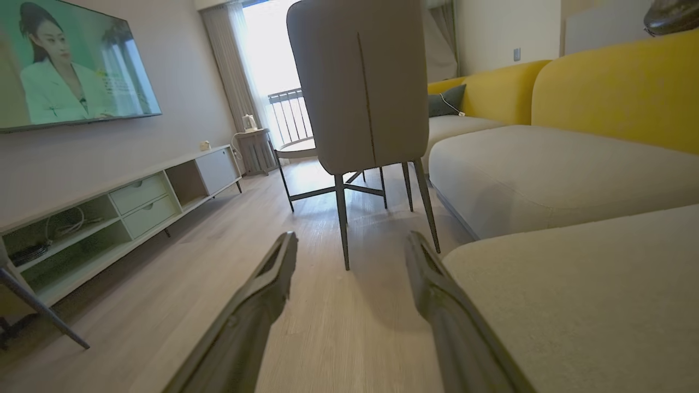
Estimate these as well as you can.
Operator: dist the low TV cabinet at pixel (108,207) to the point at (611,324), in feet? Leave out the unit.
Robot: 6.5
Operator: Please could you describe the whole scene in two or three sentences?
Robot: This is a living room with a pale wood-look floor, seen from low down between two dark gripper fingers. A chair with a tall back stands in the middle in front of a round table, with a yellow and grey sofa on the right. On the left, a screen showing a person is mounted on the wall above a long, low cabinet, and a curtained window is at the back.
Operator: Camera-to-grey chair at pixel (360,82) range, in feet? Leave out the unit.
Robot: 2.8
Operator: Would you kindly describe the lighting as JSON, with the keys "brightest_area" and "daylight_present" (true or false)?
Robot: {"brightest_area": "window", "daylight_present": true}
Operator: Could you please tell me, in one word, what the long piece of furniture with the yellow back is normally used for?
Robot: Sitting
